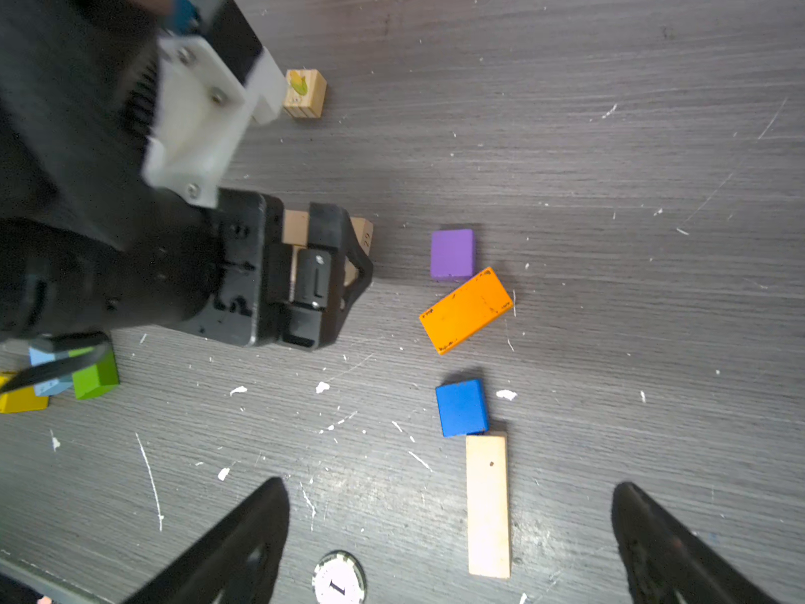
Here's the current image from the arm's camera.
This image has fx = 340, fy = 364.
Prompt: In pixel coordinates with the origin at the top-left and y increasing downward, which has the larger y value: the orange brick located at (467, 309) or the blue cube located at (460, 408)?
Response: the blue cube

Prompt: Suppose the image is mirrored top-to-bottom; is the tan bar located at (489, 508) then positioned lower in it than the orange brick located at (467, 309)?
Response: no

